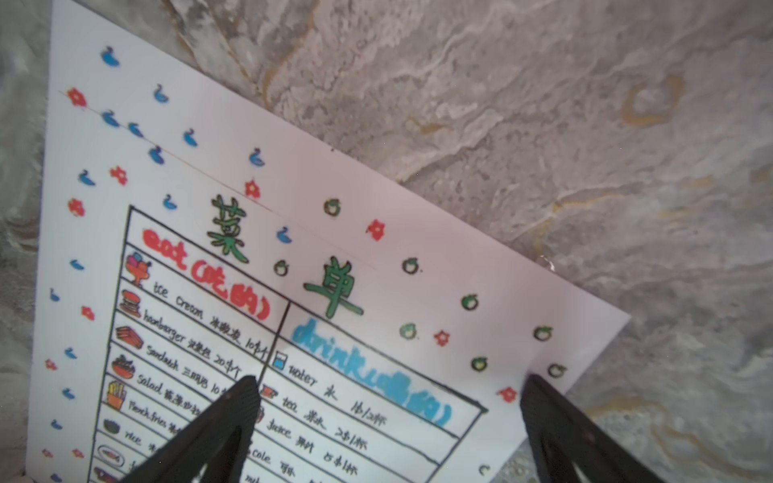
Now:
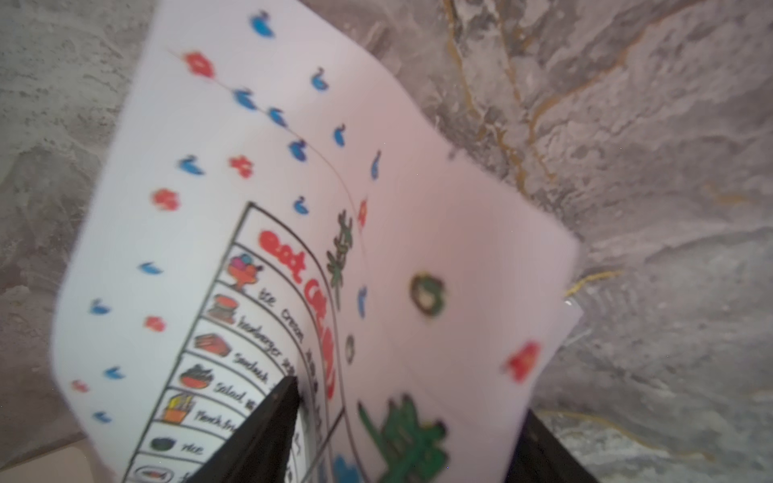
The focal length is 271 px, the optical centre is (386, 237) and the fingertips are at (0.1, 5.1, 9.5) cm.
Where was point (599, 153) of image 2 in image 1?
[323, 110]
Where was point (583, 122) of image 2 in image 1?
[301, 85]
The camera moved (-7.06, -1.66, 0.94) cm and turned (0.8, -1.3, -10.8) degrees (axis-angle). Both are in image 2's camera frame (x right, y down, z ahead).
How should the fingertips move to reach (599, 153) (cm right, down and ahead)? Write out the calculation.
Same point in image 1: (323, 110)
Lens distortion: small
Without the rotation = (323, 110) rotated by (-0.8, 1.3, 10.8) degrees = (354, 106)
Disparity in x = 354 − 599 = -245 px
Pixels from centre = 354 − 386 = -32 px
Depth = (focal length × move right − pixels from centre × move ahead) / disparity = (271 × (-7.06) − (-32) × 0.94) / (-245) = (-1913.26 − (-30.08)) / (-245) = -1883.18 / (-245) = 7.7 cm
Right of the camera ≈ 6.0 cm
Down from the camera ≈ -2.2 cm
From the fingertips = (right, down, depth) − fingertips = (6.0, -2.2, 7.7) − (0.1, 5.1, 9.5) = (5.9, -7.3, -1.8) cm
Would closing now pinch that exact spot? no
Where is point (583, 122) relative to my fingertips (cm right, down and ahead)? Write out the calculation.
Same point in image 1: (301, 85)
Lens distortion: small
Without the rotation = (301, 85) rotated by (-0.8, 1.3, 10.8) degrees = (337, 78)
Disparity in x = 337 − 583 = -246 px
Pixels from centre = 337 − 386 = -49 px
Depth = (focal length × move right − pixels from centre × move ahead) / disparity = (271 × (-7.06) − (-49) × 0.94) / (-246) = (-1913.26 − (-46.06)) / (-246) = -1867.2 / (-246) = 7.6 cm
Right of the camera ≈ 5.5 cm
Down from the camera ≈ -3.0 cm
From the fingertips = (right, down, depth) − fingertips = (5.5, -3.0, 7.6) − (0.1, 5.1, 9.5) = (5.4, -8.1, -1.9) cm
Would closing now pinch that exact spot? no
